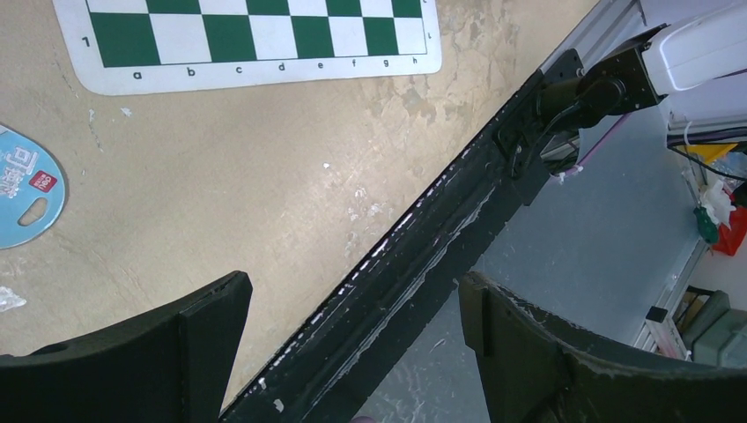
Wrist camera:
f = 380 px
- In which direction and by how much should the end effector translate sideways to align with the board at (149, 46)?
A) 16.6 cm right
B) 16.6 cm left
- B
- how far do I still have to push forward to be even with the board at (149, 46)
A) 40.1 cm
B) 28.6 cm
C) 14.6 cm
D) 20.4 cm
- D
